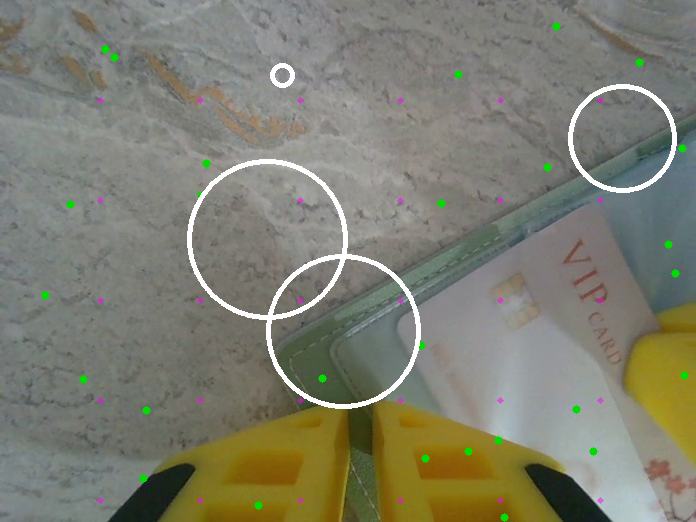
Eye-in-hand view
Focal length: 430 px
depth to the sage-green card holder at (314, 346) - 9.2 cm
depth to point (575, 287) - 10.1 cm
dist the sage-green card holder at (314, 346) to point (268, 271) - 1.9 cm
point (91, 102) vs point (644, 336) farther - Point (644, 336)
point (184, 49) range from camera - 8.4 cm
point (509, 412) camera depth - 9.9 cm
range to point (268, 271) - 9.0 cm
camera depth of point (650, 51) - 10.8 cm
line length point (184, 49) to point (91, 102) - 2.0 cm
